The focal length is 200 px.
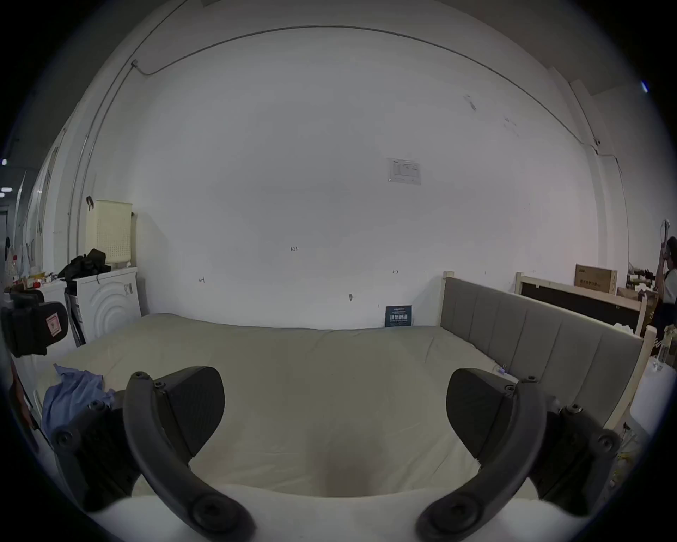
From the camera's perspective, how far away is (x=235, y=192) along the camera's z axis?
1.067 meters

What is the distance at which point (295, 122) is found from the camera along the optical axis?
3.406 feet

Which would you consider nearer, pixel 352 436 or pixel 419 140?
pixel 352 436

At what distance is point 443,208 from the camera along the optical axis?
1.158 meters

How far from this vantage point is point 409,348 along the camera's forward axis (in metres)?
0.871

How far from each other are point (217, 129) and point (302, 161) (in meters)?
0.701

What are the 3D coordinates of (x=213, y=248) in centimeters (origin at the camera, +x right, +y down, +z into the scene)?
(-78.4, -14.2, 109.8)

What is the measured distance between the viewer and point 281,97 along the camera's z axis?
100.1 centimetres

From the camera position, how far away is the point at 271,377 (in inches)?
24.97

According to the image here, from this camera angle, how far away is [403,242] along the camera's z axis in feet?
3.835

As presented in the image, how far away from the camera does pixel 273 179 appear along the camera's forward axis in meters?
1.079

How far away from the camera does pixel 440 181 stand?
44.76 inches

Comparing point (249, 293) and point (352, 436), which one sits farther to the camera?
point (249, 293)

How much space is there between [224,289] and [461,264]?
156.6cm

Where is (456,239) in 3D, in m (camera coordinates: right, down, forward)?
(0.789, -0.212, 1.184)

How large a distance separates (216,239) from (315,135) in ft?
2.928

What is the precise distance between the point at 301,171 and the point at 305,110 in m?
0.461

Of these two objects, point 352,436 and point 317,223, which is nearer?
point 352,436

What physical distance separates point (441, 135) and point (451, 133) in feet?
0.340

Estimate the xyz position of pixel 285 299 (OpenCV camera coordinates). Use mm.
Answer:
(-319, 168, 1161)

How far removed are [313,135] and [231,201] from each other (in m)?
0.651
